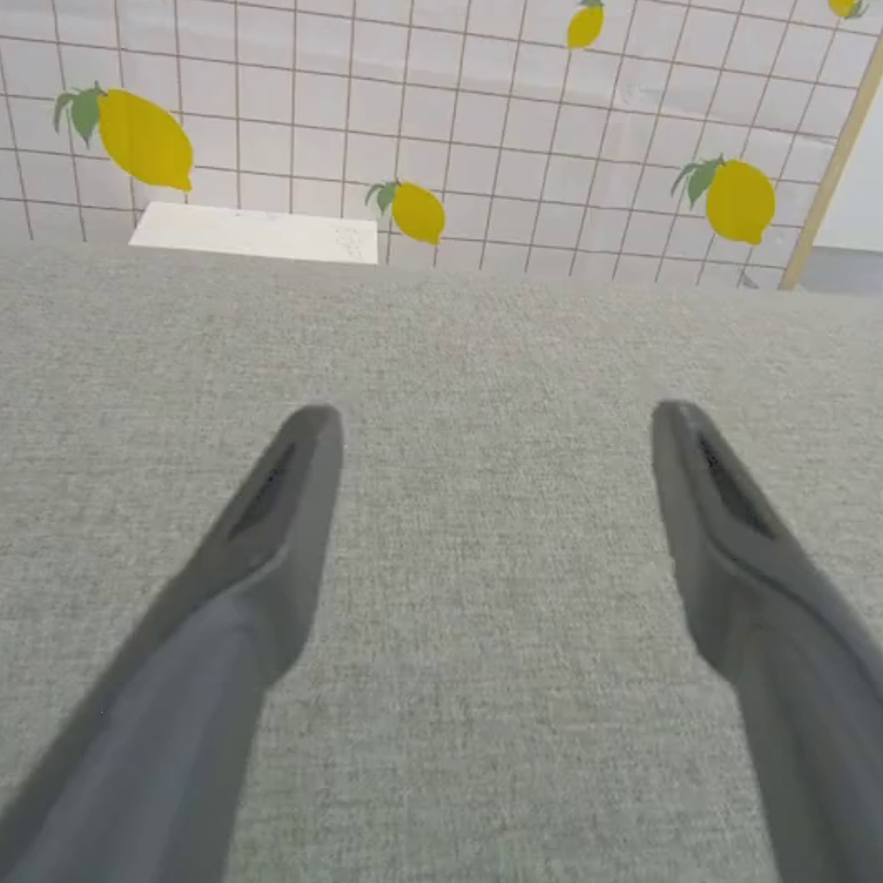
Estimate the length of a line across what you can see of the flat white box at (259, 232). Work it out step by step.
Real span ≈ 22.3 cm
Endpoints: (138, 222), (378, 243)
Span in the image = √((378 - 138)² + (243 - 222)²) = 241 px
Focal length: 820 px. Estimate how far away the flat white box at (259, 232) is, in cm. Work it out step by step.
Distance = focal length · real span / span in the image = 820 · 22.3 / 241 = 75.9 cm
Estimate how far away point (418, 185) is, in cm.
81.5
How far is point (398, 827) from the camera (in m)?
0.14
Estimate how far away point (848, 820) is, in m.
0.07
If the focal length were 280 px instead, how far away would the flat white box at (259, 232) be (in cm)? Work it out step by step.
Distance = focal length · real span / span in the image = 280 · 22.3 / 241 = 25.9 cm
